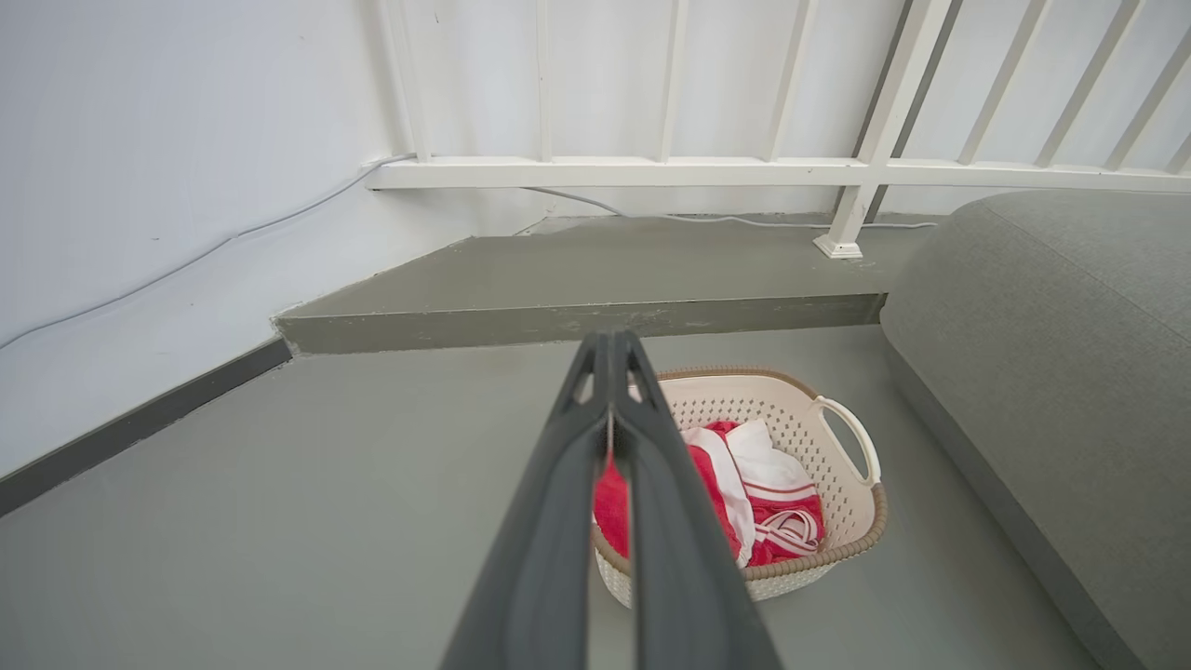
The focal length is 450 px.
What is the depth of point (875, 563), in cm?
50.2
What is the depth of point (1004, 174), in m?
0.850
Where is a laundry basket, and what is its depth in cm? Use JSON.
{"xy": [713, 394], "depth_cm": 56.1}
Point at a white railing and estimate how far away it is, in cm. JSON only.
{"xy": [875, 170], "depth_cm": 81.1}
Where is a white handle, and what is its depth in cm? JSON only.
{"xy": [821, 403], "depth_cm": 50.8}
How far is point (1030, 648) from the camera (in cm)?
43.0
